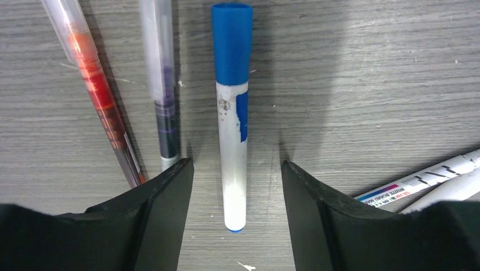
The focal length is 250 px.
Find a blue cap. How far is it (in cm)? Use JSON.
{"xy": [232, 14], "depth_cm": 8.9}
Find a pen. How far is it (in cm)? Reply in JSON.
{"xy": [65, 26], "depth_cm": 9.9}
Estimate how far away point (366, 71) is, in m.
0.114
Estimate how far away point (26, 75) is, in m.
0.123
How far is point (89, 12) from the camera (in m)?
0.104
